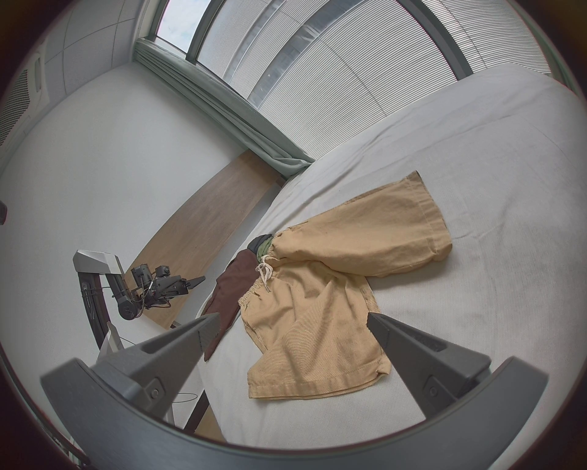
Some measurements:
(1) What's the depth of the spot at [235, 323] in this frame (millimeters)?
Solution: 439 millimeters
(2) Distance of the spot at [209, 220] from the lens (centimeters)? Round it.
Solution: 100 centimeters
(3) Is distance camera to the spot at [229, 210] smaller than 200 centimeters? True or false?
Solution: True
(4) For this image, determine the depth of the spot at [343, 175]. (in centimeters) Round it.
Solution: 57 centimeters
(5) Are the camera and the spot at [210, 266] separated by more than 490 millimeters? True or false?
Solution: True
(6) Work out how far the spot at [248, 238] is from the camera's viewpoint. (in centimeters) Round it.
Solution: 98 centimeters
